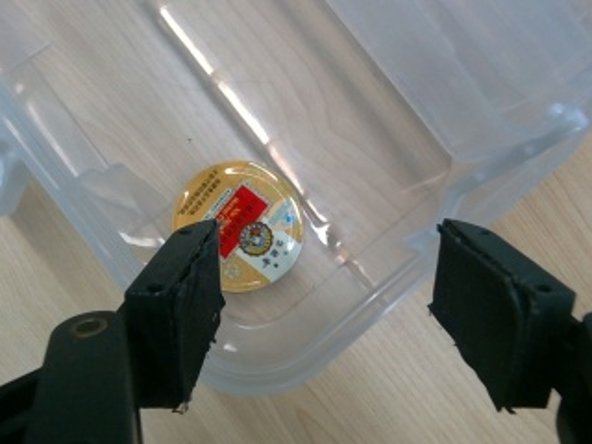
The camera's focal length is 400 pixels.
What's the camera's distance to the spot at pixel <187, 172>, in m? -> The depth is 0.236 m.
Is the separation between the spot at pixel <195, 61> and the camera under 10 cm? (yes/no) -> No.
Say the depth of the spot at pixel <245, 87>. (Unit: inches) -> Depth: 9.6 in.
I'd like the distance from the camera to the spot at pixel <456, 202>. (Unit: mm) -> 250 mm, roughly.
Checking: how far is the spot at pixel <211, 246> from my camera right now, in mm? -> Roughly 94 mm from the viewpoint.
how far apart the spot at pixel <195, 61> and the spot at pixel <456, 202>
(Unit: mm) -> About 182 mm apart.
